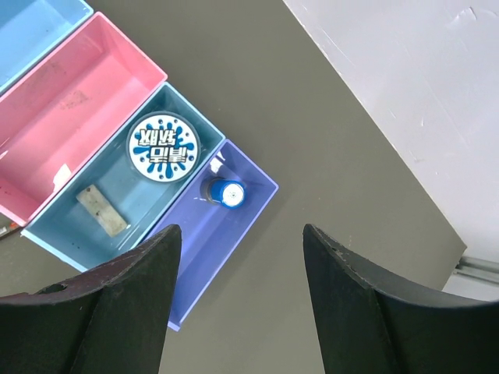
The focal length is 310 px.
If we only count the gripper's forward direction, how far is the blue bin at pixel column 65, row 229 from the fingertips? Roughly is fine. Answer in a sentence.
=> Moving straight along its axis, the tool tip reaches the level of the blue bin at pixel column 65, row 229 after 0.08 meters.
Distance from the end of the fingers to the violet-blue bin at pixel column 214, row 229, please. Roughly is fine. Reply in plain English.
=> Straight-line range from the fingertips to the violet-blue bin at pixel column 214, row 229: 0.21 meters.
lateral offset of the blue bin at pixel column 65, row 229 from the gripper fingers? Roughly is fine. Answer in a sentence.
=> Measured left/right from the fingertips, the blue bin at pixel column 65, row 229 sits 0.18 meters left.
